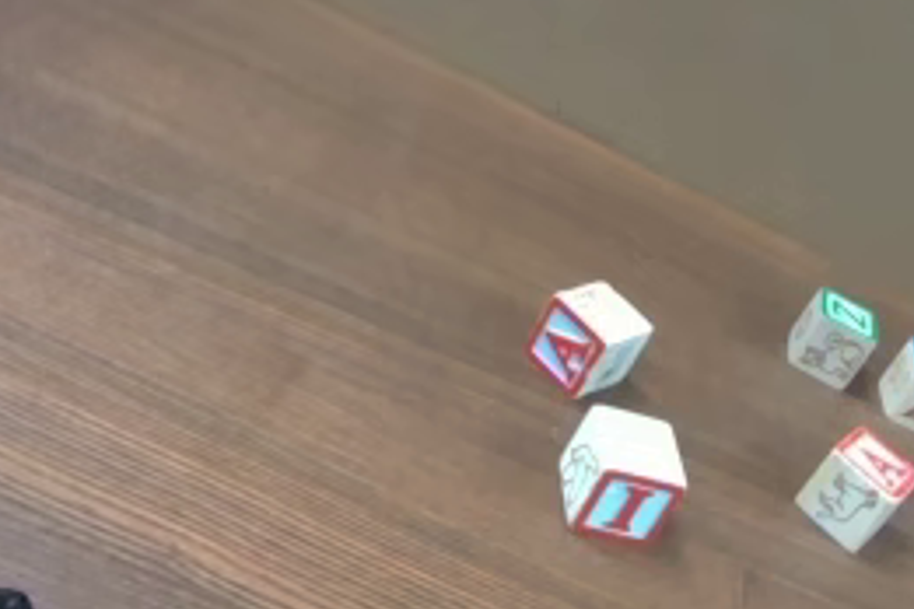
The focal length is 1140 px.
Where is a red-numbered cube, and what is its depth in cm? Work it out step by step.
Pixel: (618, 460)
Endpoints: (623, 411), (623, 540)
Size in the image = 540 - 411 = 129 px
Actual size ≈ 4.1 cm
Distance = focal length × actual size / size in the image = 1140 × 4.1 / 129 = 36.2 cm
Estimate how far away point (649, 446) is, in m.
0.368
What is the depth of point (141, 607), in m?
0.273
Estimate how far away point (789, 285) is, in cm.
59.2
